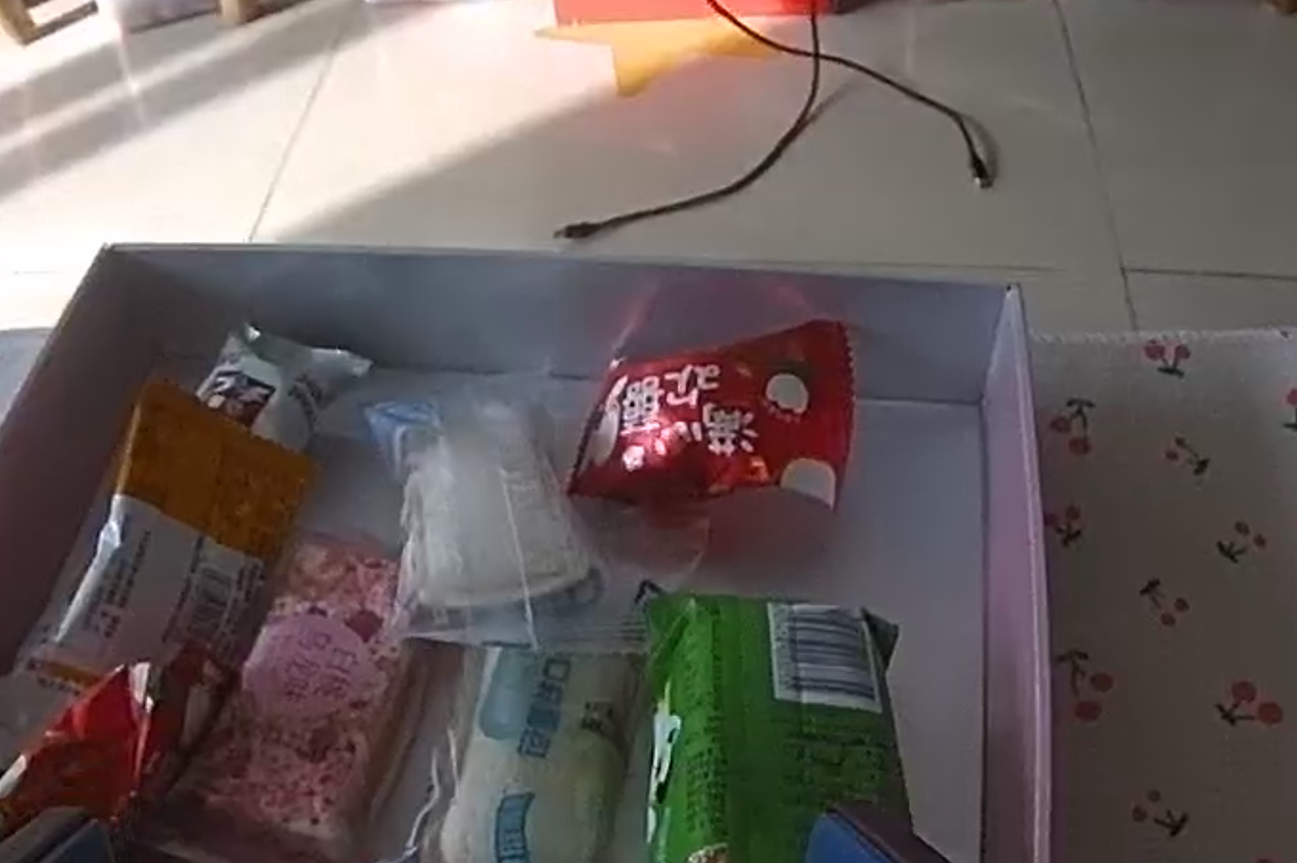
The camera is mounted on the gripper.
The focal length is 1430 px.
(1) Looking at the gripper camera image, is the red packet near <749, 415> wider than 60 mm? Yes or no?
Solution: No
(2) hey, quick one: which side does the pink box near <931, 535> need to scoot toward to be centred horizontally in the picture?
Solution: Left
(3) From what you can see on screen, is the red packet near <749, 415> up or down from the green packet near <770, 716>?
Solution: Up
(4) in the photo, does the pink box near <931, 535> have to go down or up to get to the green packet near <770, 716>?
Solution: Down
